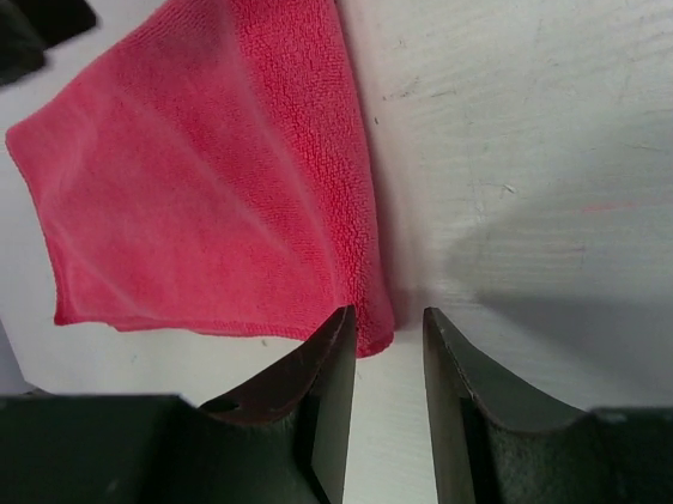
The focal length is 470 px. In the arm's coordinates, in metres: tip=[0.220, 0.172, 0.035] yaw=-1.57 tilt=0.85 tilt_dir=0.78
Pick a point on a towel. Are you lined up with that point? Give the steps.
Towel: at (195, 171)
Going straight down, the gripper lands at: (435, 294)
Offset right in the image ≈ -0.116 m
Offset up in the image ≈ 0.037 m
Image right, in the arm's axes = (cos(yaw), sin(yaw)) = (cos(-1.57), sin(-1.57)) = (0.001, -1.000)
Image up, in the arm's axes = (-sin(yaw), cos(yaw)) = (1.000, 0.001)
Move = offset right * image right + offset up * image up = -0.116 * (0.001, -1.000) + 0.037 * (1.000, 0.001) = (0.037, 0.116) m
Target = tip + move = (0.220, 0.172) + (0.037, 0.116) = (0.257, 0.288) m
Distance to move = sqrt(0.037^2 + 0.116^2) = 0.122 m
Lined up (within 0.02 m)? 0.122 >= 0.02, so no
